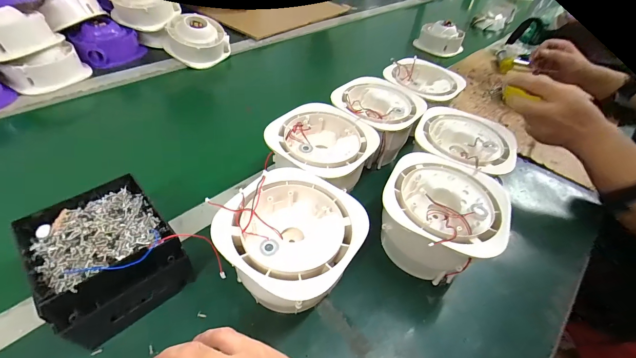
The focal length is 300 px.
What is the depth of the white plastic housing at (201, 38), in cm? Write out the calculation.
Endpoints: (162, 41), (229, 41)
True size ≈ 16.9 cm
Size in the image = 229 - 162 = 67 px
Depth = focal length × true size / size in the image = 300 × 16.9 / 67 = 75.7 cm
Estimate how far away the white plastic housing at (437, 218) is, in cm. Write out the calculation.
Endpoints: (435, 155), (435, 285)
True size ≈ 16.6 cm
Size in the image = 285 - 155 = 130 px
Depth = focal length × true size / size in the image = 300 × 16.6 / 130 = 38.3 cm
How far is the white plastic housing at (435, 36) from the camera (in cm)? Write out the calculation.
Endpoints: (413, 41), (463, 41)
True size ≈ 17.4 cm
Size in the image = 463 - 413 = 50 px
Depth = focal length × true size / size in the image = 300 × 17.4 / 50 = 104.4 cm
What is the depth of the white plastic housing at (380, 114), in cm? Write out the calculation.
Endpoints: (349, 81), (392, 161)
True size ≈ 16.3 cm
Size in the image = √((392 - 349)² + (161 - 81)²) = 91 px
Depth = focal length × true size / size in the image = 300 × 16.3 / 91 = 53.7 cm
